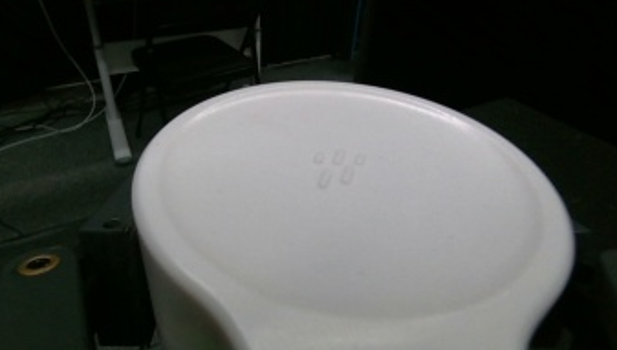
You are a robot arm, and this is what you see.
the depth at pixel (233,61)?
Roughly 5.2ft.
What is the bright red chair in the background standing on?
The chair in the background is black, not bright red, and it stands on the floor.
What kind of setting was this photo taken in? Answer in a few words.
A dimly lit indoor room
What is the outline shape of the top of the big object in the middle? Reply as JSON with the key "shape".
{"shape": "rounded"}
What depth does the camera see pixel (235,35) at?
The depth is 6.4ft.
